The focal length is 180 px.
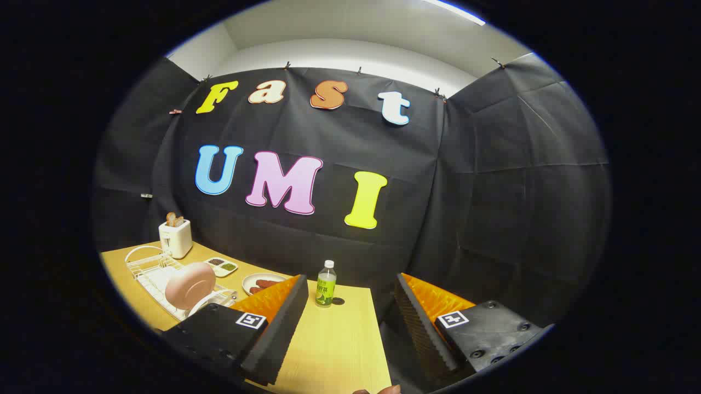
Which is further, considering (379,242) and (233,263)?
(379,242)

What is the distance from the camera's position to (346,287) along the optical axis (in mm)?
680

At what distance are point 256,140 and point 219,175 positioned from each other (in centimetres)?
30.9

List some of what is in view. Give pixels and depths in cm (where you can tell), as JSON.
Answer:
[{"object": "white wire dish rack", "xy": [148, 268]}, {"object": "table", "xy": [339, 350]}, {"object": "small dark disc", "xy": [338, 301], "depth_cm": 55.6}]

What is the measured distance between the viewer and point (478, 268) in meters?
0.555

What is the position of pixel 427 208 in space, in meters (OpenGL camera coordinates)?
(0.390, -0.028, -0.917)

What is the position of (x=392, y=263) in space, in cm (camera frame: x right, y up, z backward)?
(19.6, -36.3, -89.8)

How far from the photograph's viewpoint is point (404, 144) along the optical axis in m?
0.906

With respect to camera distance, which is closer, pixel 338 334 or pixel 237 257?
pixel 338 334

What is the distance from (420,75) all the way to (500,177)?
110.4cm

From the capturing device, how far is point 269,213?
2.657 ft

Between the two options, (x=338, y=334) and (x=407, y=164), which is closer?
(x=338, y=334)

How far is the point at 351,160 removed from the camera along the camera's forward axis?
2.842 ft

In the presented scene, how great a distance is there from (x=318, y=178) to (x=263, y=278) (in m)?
0.579

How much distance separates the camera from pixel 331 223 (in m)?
0.851

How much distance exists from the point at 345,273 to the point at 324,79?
132.0 centimetres

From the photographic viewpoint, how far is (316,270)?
2.734 ft

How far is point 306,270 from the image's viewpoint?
0.826 metres
